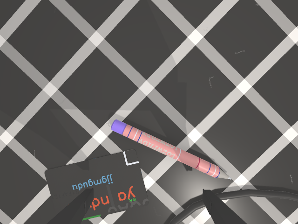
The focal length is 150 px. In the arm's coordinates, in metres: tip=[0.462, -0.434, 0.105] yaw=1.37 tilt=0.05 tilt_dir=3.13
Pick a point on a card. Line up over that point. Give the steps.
Card: pixel (107, 182)
Going straight down, the gripper lands at: (148, 180)
Offset right in the picture ~ -0.038 m
Offset up in the picture ~ -0.001 m
Picture right, in the arm's axes = (cos(yaw), sin(yaw)) = (cos(1.37), sin(1.37)) = (0.199, 0.980)
Picture up, in the arm's axes = (-sin(yaw), cos(yaw)) = (-0.980, 0.199)
Move = offset right * picture right + offset up * picture up = -0.038 * (0.199, 0.980) + (-0.001) * (-0.980, 0.199) = (-0.007, -0.037) m
Goal = tip + move = (0.462, -0.434) + (-0.007, -0.037) = (0.455, -0.471) m
Distance to move = sqrt((-0.007)**2 + (-0.037)**2) = 0.038 m
Lined up to begin with (within 0.02 m)? 0.038 >= 0.02, so no
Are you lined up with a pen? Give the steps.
Pen: pixel (168, 149)
Going straight down, the gripper lands at: (148, 180)
Offset right in the picture ~ 0.017 m
Offset up in the picture ~ 0.033 m
Picture right, in the arm's axes = (cos(yaw), sin(yaw)) = (cos(1.37), sin(1.37)) = (0.199, 0.980)
Picture up, in the arm's axes = (-sin(yaw), cos(yaw)) = (-0.980, 0.199)
Move = offset right * picture right + offset up * picture up = 0.017 * (0.199, 0.980) + 0.033 * (-0.980, 0.199) = (-0.029, 0.023) m
Goal = tip + move = (0.462, -0.434) + (-0.029, 0.023) = (0.433, -0.411) m
Distance to move = sqrt((-0.029)**2 + 0.023**2) = 0.037 m
Lined up (within 0.02 m)? 0.037 >= 0.02, so no
